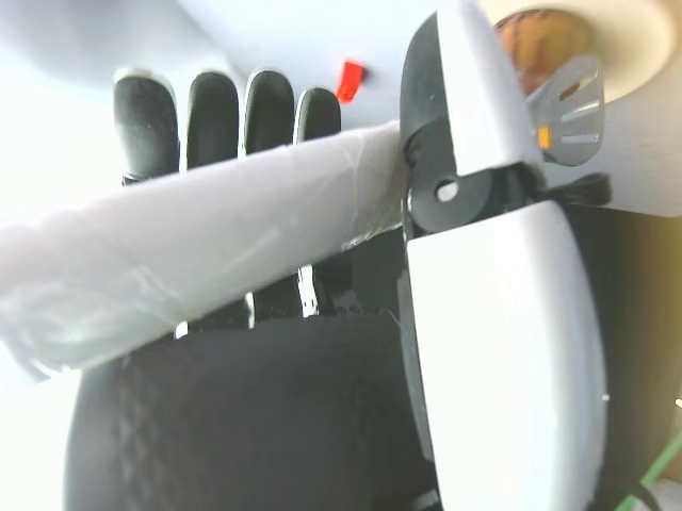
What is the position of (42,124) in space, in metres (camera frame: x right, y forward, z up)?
(-0.203, 0.215, 0.102)

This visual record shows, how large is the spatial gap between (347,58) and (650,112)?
0.257 meters

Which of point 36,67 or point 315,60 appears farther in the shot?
point 315,60

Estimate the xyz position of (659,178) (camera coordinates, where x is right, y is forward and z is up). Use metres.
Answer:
(0.383, 0.389, 0.117)

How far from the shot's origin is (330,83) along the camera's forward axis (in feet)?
1.086

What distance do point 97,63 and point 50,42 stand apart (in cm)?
3.0

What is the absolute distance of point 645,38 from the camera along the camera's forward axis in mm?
187

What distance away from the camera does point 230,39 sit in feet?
0.941

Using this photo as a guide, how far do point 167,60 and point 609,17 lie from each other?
12.26 inches

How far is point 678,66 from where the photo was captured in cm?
20.8

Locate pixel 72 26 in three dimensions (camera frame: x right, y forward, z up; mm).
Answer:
(-179, 209, 165)

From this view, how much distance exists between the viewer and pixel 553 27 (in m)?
0.190

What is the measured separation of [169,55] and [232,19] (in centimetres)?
6.1

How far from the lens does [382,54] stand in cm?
26.7

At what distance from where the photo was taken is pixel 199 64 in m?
0.296

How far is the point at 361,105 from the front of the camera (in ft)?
1.209

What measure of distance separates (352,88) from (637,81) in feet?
0.693

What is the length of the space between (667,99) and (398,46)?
0.213 meters

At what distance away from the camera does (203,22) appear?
0.270 m
